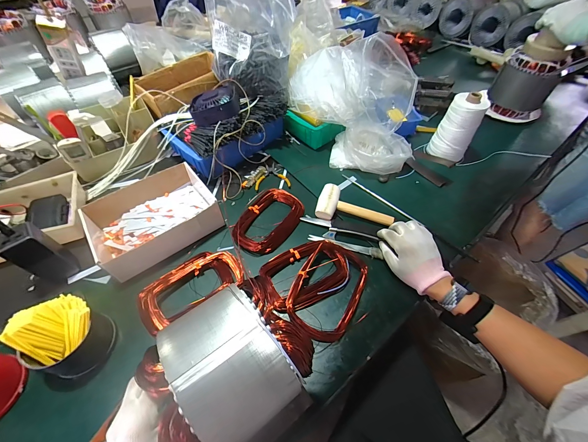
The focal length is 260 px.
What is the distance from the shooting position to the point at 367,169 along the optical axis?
0.684 meters

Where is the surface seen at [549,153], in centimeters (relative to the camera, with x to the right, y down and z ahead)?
(79.9, -21.1, 81.7)

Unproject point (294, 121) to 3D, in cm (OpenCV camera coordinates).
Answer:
(0.0, -29.5, 77.8)

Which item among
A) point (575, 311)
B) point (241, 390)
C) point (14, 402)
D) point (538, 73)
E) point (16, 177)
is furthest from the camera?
point (575, 311)

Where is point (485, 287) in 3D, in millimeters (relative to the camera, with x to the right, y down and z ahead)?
(743, 259, 1017)

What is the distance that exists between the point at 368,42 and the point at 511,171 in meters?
0.646

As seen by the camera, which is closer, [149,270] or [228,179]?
[149,270]

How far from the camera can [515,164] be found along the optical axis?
31.41 inches

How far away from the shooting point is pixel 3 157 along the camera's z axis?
689 mm

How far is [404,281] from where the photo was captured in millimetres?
518

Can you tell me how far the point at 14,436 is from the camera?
384 mm

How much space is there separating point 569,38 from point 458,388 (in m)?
1.275

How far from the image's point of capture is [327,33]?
90.9cm

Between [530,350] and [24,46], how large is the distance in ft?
5.003

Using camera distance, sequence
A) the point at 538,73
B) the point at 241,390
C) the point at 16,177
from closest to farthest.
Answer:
the point at 241,390, the point at 16,177, the point at 538,73

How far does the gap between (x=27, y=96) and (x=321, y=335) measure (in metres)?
0.946

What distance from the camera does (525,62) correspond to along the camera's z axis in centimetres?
82.4

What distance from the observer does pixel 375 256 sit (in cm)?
55.7

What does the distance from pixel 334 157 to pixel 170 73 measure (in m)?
0.571

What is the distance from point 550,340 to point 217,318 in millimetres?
492

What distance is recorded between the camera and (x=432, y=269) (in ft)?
1.633

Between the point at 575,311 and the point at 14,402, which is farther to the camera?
the point at 575,311
